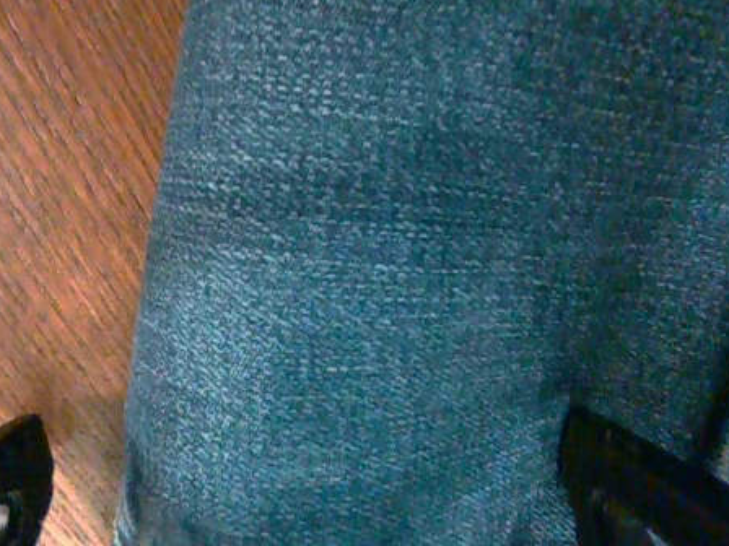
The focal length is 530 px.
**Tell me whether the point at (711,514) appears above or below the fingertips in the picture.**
below

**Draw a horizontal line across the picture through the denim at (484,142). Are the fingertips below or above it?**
below

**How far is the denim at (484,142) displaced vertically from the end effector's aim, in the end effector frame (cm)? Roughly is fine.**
up by 5 centimetres

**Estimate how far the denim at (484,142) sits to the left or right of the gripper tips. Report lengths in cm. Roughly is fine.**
right by 3 centimetres

